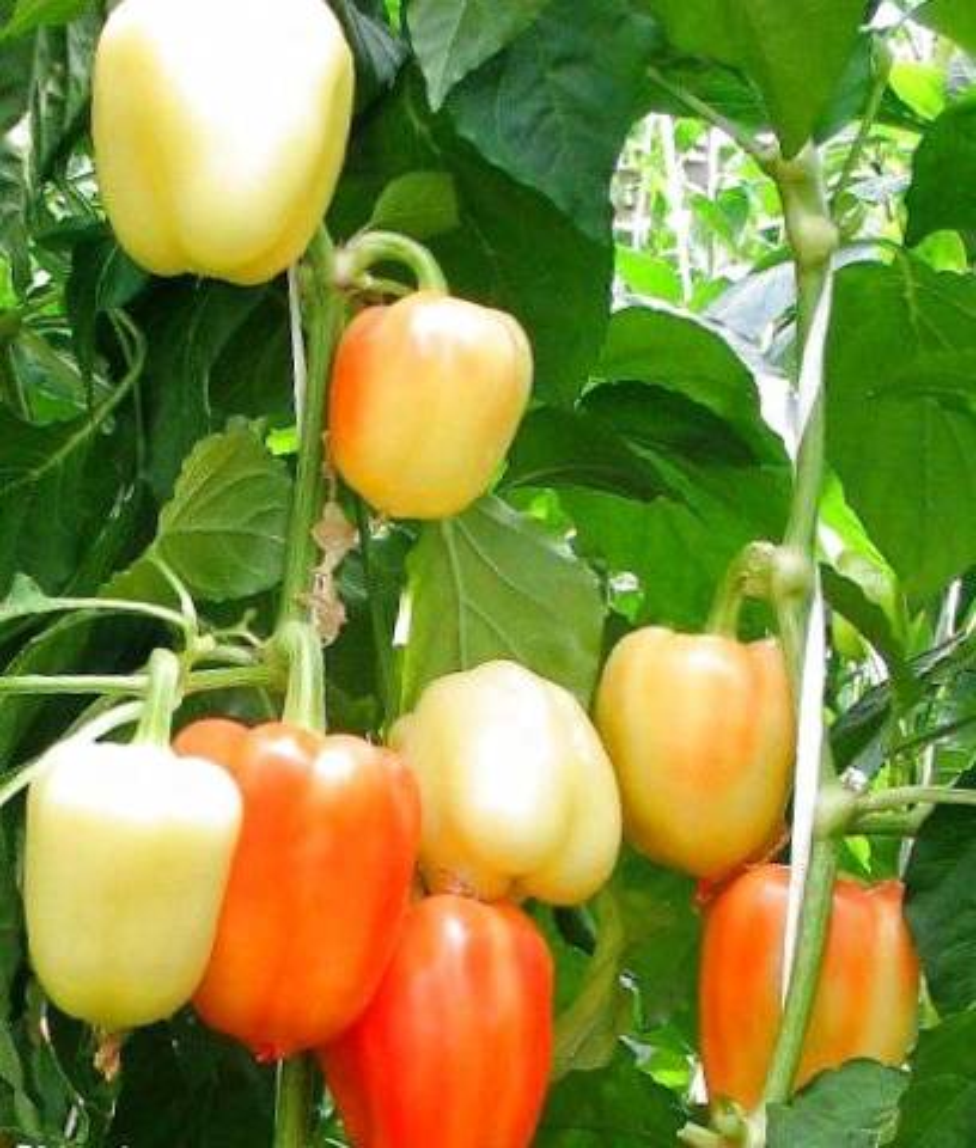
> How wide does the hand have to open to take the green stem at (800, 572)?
approximately 1.3 cm
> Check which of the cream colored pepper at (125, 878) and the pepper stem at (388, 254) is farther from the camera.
the pepper stem
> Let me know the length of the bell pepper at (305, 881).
approximately 9.9 cm
